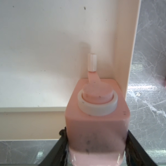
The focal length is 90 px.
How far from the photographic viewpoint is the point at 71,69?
136 mm

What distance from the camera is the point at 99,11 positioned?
0.103 m

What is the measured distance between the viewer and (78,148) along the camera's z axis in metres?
0.079

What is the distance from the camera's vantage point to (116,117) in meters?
0.066

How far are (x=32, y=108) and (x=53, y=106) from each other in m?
0.036

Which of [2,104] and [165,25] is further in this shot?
[2,104]

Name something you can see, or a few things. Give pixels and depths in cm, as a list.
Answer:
- pink sharpener [97,119]: 6.8 cm

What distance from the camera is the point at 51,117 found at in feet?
0.554

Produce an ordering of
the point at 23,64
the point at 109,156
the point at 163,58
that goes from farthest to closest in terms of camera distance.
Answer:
the point at 23,64 > the point at 163,58 > the point at 109,156

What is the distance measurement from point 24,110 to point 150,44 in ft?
0.725

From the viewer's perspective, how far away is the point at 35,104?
17.1 centimetres

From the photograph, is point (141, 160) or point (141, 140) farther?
point (141, 140)

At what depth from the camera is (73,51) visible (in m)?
0.126

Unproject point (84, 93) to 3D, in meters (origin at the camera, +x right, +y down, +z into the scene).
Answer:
(0.002, 0.008, 0.077)

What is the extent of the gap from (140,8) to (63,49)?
0.103 m

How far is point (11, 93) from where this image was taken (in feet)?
0.549

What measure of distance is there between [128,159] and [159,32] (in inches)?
5.49

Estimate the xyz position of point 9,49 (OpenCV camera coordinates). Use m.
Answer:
(-0.093, -0.041, 0.138)
